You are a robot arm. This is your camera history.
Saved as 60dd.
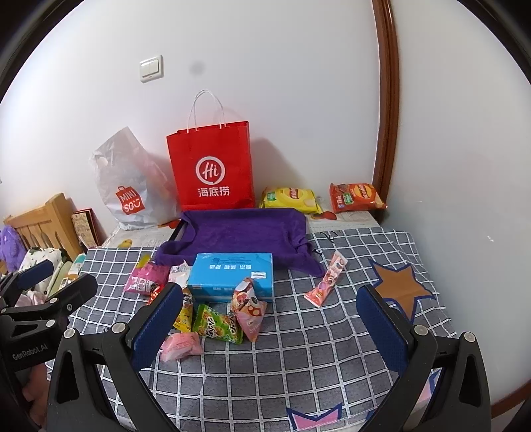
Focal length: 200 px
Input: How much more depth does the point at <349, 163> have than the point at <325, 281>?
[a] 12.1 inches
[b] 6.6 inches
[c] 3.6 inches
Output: a
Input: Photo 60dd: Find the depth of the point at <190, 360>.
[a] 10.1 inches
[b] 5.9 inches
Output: a
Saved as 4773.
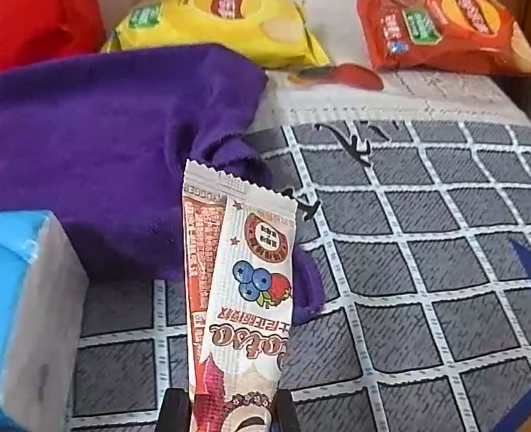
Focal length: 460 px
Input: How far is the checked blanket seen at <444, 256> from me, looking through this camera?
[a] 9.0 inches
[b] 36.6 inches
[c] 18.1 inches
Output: a
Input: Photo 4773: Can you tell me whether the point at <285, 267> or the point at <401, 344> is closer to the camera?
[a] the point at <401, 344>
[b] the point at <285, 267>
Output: b
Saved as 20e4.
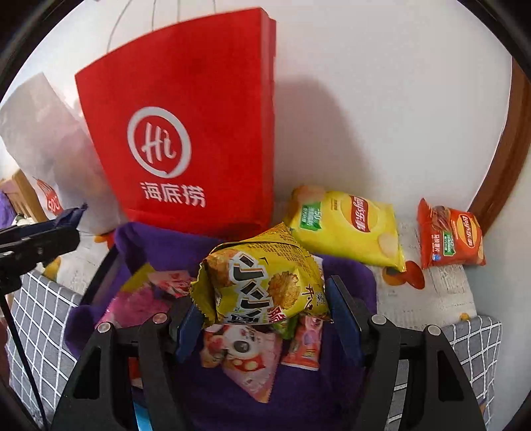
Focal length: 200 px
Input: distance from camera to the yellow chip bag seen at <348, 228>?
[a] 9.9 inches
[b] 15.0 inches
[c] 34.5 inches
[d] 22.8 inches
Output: a
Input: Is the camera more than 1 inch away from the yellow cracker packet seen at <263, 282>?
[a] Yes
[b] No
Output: a
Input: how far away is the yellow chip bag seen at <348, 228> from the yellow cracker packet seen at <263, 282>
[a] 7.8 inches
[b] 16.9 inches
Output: a
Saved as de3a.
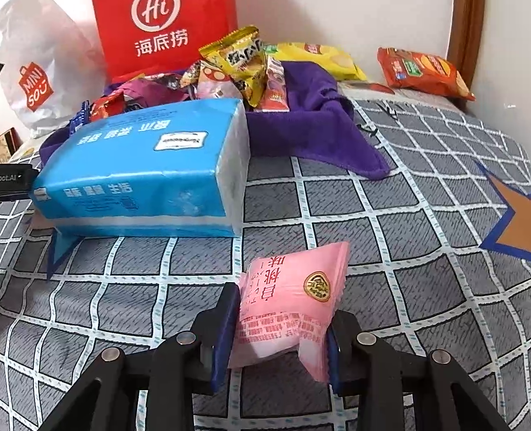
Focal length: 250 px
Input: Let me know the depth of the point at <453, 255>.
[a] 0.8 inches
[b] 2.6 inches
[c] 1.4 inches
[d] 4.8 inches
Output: d
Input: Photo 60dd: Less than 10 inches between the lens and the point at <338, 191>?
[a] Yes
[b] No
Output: b
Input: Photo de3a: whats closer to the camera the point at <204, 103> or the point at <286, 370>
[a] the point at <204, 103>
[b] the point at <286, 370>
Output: b
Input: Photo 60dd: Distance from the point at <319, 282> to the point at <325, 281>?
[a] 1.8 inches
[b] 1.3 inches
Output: b
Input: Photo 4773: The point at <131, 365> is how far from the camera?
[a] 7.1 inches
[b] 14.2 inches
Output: a
